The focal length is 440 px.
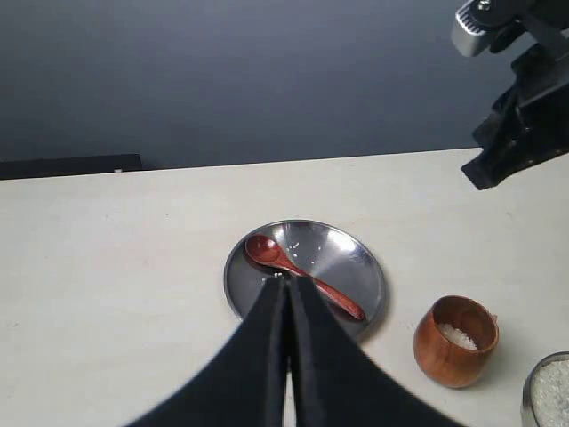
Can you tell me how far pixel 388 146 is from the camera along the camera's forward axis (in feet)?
3.944

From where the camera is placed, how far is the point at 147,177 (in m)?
0.698

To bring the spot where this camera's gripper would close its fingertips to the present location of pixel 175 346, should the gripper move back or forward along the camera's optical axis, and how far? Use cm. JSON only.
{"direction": "forward", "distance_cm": 36.1}

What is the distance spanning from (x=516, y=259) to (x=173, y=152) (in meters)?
0.772

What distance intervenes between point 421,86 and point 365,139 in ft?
0.617

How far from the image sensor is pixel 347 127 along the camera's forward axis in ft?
3.697

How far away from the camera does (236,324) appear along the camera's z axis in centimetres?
50.9

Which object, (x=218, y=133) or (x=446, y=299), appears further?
(x=218, y=133)

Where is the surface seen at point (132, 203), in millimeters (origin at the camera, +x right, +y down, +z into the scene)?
(-223, 14, 649)

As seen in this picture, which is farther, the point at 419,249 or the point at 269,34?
the point at 269,34

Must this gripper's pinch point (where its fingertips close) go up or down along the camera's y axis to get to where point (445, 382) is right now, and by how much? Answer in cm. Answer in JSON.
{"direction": "down", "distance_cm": 16.4}

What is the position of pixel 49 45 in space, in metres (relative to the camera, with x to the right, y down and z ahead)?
(-0.447, -0.283, 0.847)

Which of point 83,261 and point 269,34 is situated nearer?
point 83,261

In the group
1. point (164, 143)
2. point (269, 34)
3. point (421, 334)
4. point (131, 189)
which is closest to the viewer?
point (421, 334)

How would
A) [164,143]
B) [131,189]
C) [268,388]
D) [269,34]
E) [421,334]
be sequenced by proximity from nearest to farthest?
[268,388] → [421,334] → [131,189] → [269,34] → [164,143]

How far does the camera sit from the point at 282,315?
0.094 m

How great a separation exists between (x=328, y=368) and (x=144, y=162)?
106.7 centimetres

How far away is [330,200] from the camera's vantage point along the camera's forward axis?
2.280 feet

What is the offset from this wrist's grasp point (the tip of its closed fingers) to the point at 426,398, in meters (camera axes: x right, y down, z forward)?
(0.148, 0.182, 0.340)

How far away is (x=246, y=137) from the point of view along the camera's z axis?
108.5 cm

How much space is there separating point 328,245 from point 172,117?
56.6 cm

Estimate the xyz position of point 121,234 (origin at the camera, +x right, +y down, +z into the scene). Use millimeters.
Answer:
(-220, 55, 599)

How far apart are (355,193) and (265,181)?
5.85 inches

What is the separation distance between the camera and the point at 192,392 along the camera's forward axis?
0.067 meters

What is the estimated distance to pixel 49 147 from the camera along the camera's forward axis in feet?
3.275

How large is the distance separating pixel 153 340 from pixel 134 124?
63.4 cm

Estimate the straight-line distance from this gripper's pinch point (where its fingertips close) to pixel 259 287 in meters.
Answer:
0.436
